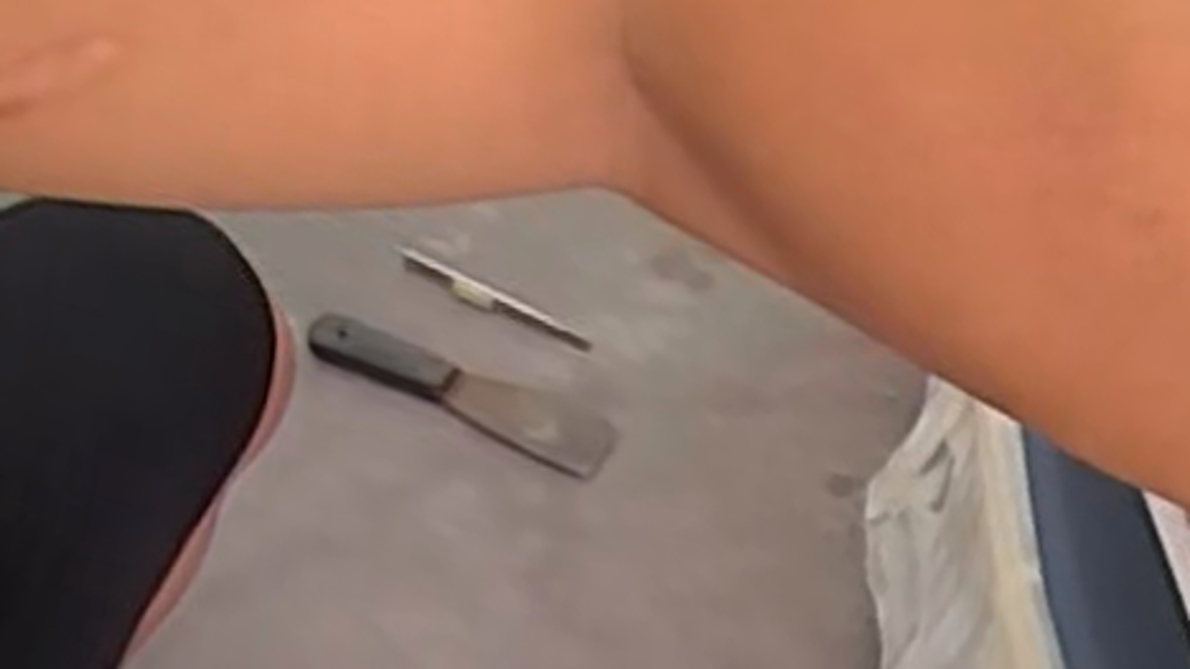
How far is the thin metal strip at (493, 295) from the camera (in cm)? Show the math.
Edge pixels: (399, 253), (592, 349)
Actual size across the view ≈ 13.6 cm
Apparent size = √((592 − 399)² + (349 − 253)²) = 216 px
Focal length ≈ 1810 px
Depth = focal length × actual size ÷ apparent size = 1810 × 13.6 ÷ 216 = 114.0 cm
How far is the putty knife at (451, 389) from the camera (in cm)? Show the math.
Edge pixels: (314, 319), (610, 456)
Actual size across the view ≈ 19.3 cm
Apparent size = √((610 − 314)² + (456 − 319)²) = 326 px
Depth = focal length × actual size ÷ apparent size = 1810 × 19.3 ÷ 326 = 107.2 cm
